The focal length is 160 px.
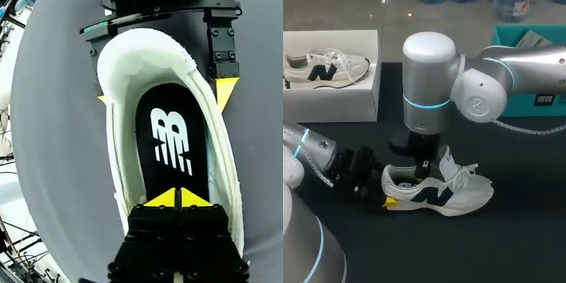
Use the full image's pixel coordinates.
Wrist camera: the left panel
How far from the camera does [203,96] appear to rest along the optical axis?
0.274ft

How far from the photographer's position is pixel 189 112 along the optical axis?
0.121 metres

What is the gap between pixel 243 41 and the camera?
0.134 metres

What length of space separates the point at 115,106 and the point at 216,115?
0.197 feet

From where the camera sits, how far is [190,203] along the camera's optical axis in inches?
3.66

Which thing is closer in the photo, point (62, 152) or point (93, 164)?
point (93, 164)

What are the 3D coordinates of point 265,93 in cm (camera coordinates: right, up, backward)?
(13.1, 5.1, -13.1)

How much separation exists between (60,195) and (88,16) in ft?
1.010

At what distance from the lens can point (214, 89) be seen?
0.398ft

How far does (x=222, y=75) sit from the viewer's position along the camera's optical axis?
0.107 metres

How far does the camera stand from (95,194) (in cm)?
21.5

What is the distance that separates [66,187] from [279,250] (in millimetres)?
336

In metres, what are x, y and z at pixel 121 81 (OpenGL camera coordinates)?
(-0.013, 0.034, -0.089)

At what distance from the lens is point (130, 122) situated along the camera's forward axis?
0.410 feet

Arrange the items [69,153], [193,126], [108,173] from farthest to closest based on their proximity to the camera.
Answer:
[69,153] > [108,173] > [193,126]

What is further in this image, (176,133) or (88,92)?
(88,92)

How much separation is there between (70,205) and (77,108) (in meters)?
0.154

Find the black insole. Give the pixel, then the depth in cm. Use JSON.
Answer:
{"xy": [171, 140], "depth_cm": 13.1}
